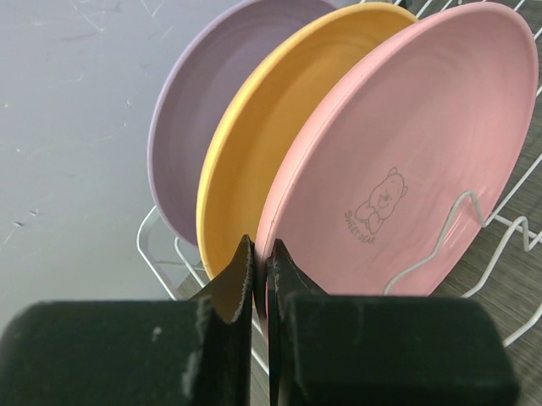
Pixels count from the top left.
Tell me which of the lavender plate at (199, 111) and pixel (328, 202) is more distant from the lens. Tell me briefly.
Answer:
The lavender plate at (199, 111), I'd say.
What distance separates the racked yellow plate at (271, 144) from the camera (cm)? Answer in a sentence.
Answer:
That's 17.7 centimetres.
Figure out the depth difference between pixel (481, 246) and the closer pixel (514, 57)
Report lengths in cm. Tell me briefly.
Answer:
Around 8.8 centimetres deeper.
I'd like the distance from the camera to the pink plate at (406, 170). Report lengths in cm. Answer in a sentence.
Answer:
I'd say 18.8 centimetres.
